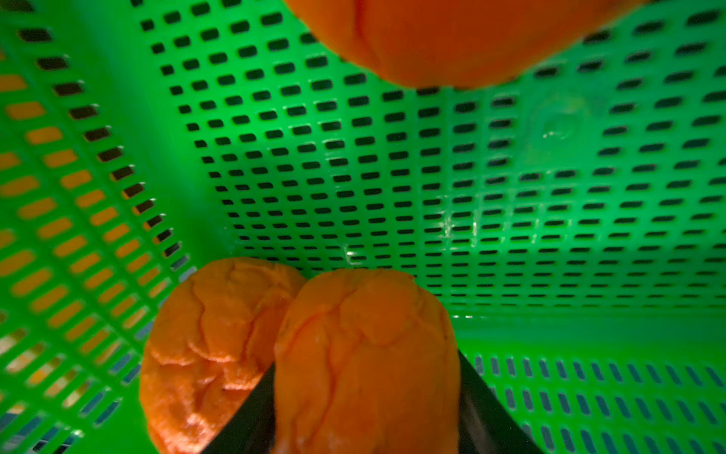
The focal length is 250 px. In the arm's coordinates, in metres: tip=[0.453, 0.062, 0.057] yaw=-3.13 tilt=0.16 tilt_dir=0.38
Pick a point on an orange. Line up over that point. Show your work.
Orange: pixel (369, 375)
Where the gripper would land: (377, 276)
Offset right in the picture ~ 0.004 m
Offset up in the picture ~ 0.029 m (measured parallel to the ground, though from here the point appears below the landing spot)
Picture right, in the arm's axes = (cos(yaw), sin(yaw)) = (cos(-3.13), sin(-3.13)) = (-1.000, -0.012)
Picture up, in the arm's axes = (-sin(yaw), cos(yaw)) = (0.012, -1.000)
Move = offset right * picture right + offset up * picture up = 0.004 * (-1.000, -0.012) + 0.029 * (0.012, -1.000) = (-0.004, -0.029) m
New position = tip + move = (0.453, 0.062) + (-0.004, -0.029) = (0.449, 0.033) m
Length of the move = sqrt((-0.004)**2 + (-0.029)**2) = 0.029 m
Lined up before the move (within 0.02 m)? 0.029 >= 0.02, so no
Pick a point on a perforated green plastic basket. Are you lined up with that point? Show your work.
Perforated green plastic basket: pixel (197, 140)
Where the gripper would land: (377, 276)
Offset right in the picture ~ -0.079 m
Offset up in the picture ~ 0.063 m
Picture right, in the arm's axes = (cos(yaw), sin(yaw)) = (cos(-3.13), sin(-3.13)) = (-1.000, -0.012)
Picture up, in the arm's axes = (-sin(yaw), cos(yaw)) = (0.012, -1.000)
Move = offset right * picture right + offset up * picture up = -0.079 * (-1.000, -0.012) + 0.063 * (0.012, -1.000) = (0.080, -0.062) m
New position = tip + move = (0.453, 0.062) + (0.080, -0.062) = (0.533, 0.000) m
Length of the move = sqrt(0.080**2 + (-0.062)**2) = 0.101 m
Lined up (within 0.02 m)? 0.101 >= 0.02, so no
